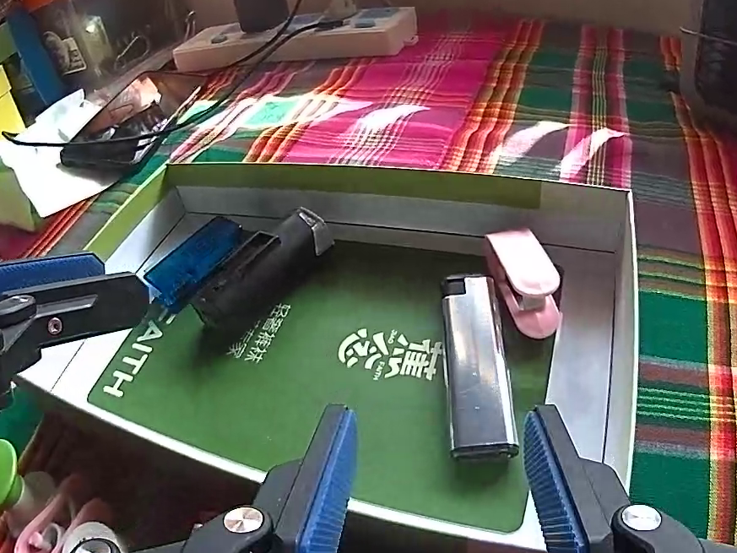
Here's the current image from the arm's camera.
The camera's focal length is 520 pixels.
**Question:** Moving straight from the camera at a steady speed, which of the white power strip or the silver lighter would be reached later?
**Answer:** the white power strip

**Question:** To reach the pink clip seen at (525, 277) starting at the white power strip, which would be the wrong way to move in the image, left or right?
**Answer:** left

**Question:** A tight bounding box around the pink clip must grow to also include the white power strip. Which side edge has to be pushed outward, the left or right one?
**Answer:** left

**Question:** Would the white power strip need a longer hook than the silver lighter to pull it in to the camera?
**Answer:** yes

